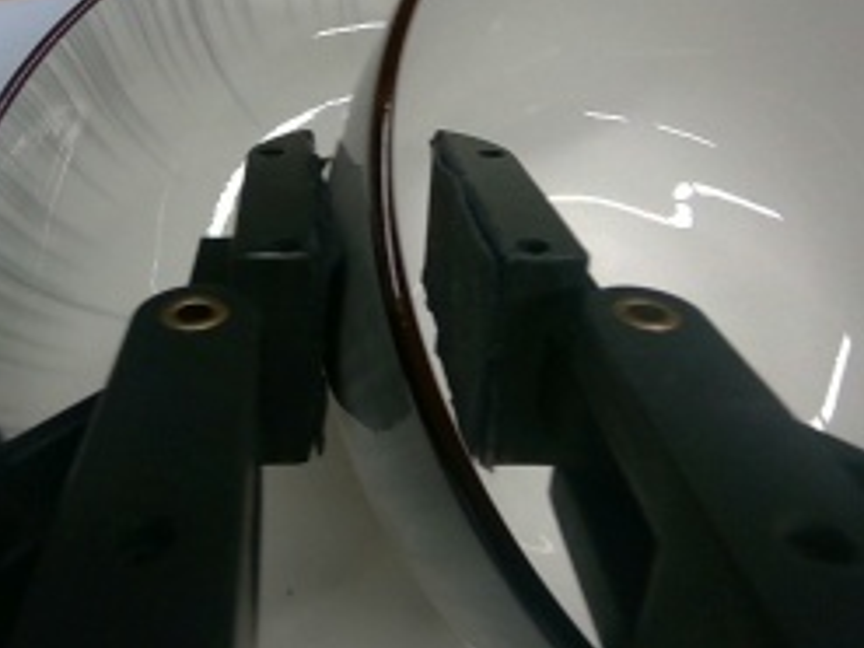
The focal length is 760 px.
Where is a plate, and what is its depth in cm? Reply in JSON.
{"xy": [110, 162], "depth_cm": 12.1}
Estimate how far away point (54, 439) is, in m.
0.066
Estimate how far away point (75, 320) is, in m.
0.112
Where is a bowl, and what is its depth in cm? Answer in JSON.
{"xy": [704, 162], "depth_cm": 15.8}
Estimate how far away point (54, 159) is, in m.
0.112
